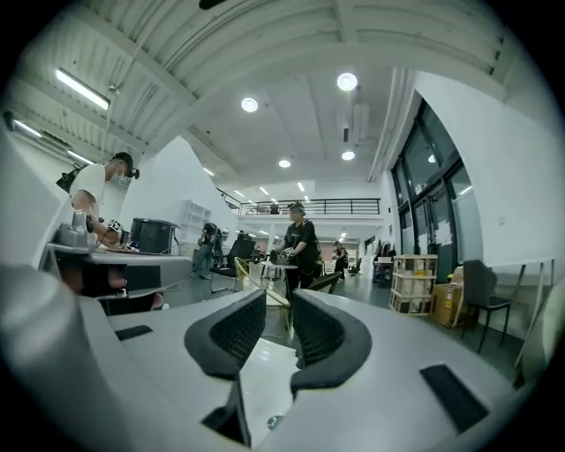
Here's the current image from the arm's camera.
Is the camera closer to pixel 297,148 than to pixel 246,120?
no
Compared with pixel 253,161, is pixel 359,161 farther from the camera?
no
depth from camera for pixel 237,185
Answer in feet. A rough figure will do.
approximately 24 feet
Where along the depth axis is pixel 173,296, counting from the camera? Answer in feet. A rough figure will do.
approximately 4 feet
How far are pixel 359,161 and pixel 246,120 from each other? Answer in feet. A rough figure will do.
approximately 16 feet
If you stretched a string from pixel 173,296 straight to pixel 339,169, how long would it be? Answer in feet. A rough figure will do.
approximately 22 feet
